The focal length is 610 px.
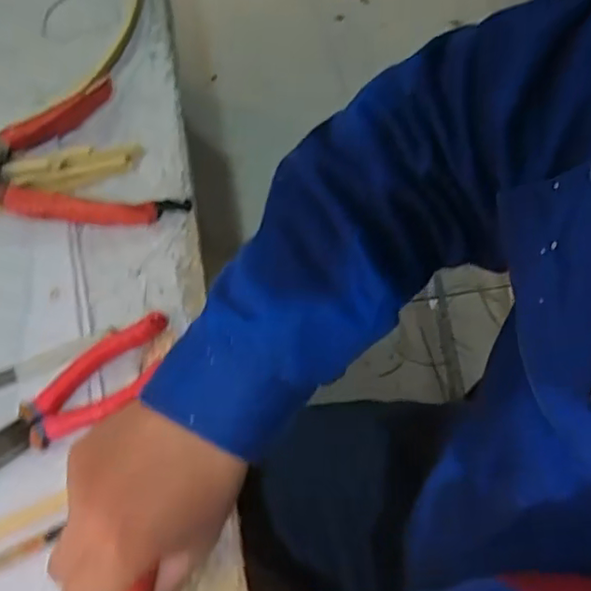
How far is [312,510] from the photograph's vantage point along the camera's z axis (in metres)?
0.52

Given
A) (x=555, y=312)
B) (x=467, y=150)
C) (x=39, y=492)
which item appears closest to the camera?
(x=555, y=312)

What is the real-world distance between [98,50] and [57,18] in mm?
70

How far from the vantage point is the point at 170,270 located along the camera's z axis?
45.7 cm

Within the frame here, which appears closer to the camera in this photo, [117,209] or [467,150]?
[467,150]

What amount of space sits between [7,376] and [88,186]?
6.69 inches

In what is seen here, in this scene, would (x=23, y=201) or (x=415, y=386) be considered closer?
(x=23, y=201)

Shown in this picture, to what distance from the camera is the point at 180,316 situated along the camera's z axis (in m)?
0.44

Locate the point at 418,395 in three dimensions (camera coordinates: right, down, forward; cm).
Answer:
(24.3, 19.7, 119.8)

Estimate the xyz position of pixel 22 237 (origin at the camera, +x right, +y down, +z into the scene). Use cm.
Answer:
(-20.6, -4.4, 45.9)

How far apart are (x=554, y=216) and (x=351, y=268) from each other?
0.10 metres

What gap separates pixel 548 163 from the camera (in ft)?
0.96

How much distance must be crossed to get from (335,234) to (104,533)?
0.627 ft

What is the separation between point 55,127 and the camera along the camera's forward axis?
494 millimetres

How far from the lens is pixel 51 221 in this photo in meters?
0.47

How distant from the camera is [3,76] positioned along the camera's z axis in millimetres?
532

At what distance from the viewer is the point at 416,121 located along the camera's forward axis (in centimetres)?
33.1

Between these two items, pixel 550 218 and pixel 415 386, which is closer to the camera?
pixel 550 218

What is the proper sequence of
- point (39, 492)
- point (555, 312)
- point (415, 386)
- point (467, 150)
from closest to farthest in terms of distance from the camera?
point (555, 312) < point (467, 150) < point (39, 492) < point (415, 386)

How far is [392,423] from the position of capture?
0.58m

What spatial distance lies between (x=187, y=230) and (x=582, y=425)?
1.048ft

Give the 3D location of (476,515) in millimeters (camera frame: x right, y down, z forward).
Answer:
(99, 121, 333)
